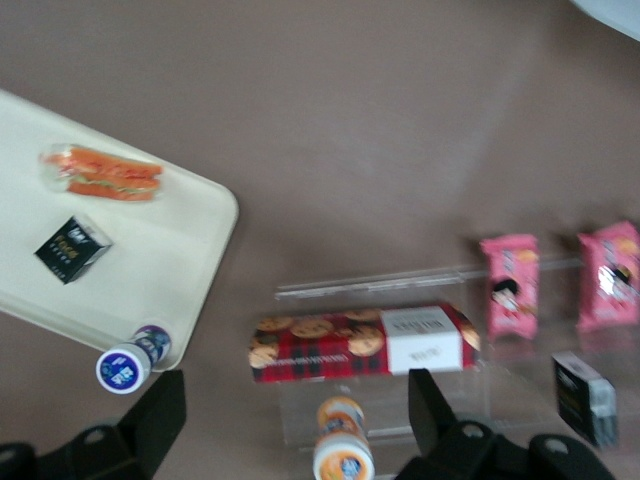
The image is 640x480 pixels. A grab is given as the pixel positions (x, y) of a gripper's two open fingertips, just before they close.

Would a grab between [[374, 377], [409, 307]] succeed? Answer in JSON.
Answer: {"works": true}

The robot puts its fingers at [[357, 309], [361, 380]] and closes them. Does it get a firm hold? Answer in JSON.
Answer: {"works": true}

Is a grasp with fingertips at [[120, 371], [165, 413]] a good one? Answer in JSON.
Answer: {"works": false, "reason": "finger_hits_object"}

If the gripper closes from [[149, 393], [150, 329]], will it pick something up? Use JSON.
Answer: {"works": true}

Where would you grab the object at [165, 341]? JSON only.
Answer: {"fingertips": [[112, 336], [155, 382]]}

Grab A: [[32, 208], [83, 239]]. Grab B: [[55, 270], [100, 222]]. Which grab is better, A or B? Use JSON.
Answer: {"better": "B", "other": "finger_hits_object"}

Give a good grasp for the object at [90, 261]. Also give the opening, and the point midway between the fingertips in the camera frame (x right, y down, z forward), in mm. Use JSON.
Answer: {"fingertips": [[51, 226], [102, 273]], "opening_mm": 87, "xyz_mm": [-318, 12, 492]}

